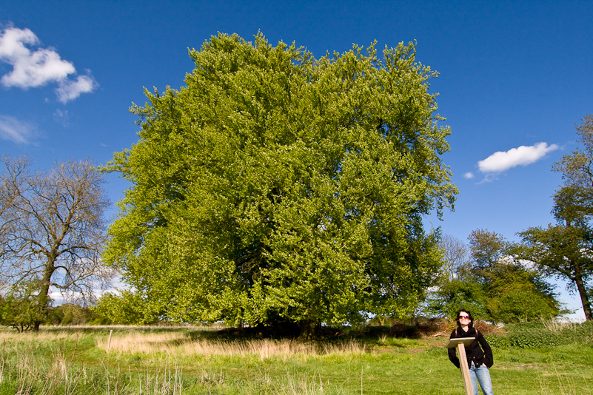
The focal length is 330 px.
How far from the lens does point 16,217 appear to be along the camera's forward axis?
78.0 feet

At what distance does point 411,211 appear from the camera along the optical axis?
1692cm

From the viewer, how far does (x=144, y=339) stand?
19062 millimetres

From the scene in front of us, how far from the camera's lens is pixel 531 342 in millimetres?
17219

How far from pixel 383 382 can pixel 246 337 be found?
38.3ft

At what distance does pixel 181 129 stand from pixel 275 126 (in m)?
7.05

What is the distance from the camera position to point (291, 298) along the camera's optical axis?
13703 millimetres

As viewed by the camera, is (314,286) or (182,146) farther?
(182,146)

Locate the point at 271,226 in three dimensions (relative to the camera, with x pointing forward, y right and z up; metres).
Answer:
(15.75, -1.20, -1.39)

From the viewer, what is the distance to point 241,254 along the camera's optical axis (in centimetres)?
1723

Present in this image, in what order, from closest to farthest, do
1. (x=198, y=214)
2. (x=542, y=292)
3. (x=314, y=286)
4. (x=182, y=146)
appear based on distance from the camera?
(x=314, y=286), (x=198, y=214), (x=182, y=146), (x=542, y=292)

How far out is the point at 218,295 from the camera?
44.2 ft

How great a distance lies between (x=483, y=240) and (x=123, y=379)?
4258 centimetres

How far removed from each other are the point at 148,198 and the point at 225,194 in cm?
602

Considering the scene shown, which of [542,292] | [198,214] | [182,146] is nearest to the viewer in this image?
[198,214]

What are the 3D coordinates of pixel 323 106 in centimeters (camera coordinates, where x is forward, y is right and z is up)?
(1670, 139, 462)

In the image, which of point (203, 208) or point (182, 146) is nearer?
point (203, 208)

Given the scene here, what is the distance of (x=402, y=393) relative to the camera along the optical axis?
8211mm

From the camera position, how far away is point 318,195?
14000 mm

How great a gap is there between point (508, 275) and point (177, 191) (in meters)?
32.3

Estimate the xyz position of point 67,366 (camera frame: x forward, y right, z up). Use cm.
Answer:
(741, -514, -380)

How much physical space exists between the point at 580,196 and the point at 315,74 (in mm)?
28062

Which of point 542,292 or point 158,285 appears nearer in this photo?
point 158,285
